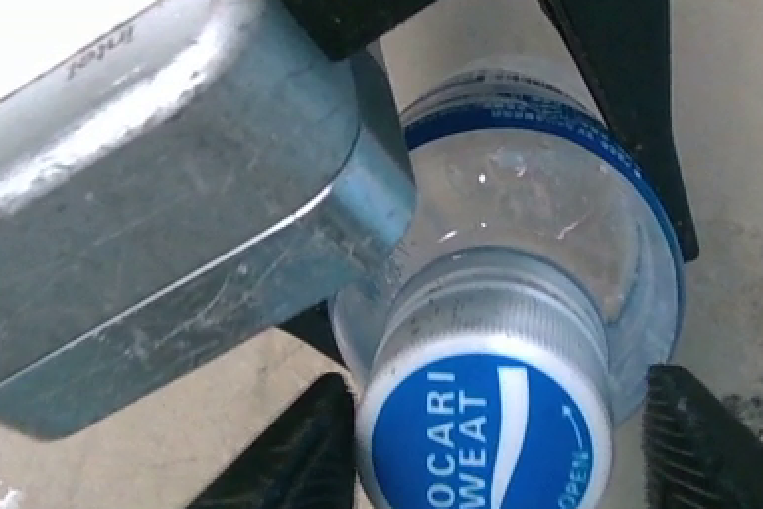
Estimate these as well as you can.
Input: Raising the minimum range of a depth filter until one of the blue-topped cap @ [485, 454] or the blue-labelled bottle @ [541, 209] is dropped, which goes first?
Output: the blue-topped cap
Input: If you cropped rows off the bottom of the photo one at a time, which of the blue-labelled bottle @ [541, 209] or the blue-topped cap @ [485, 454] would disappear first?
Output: the blue-topped cap
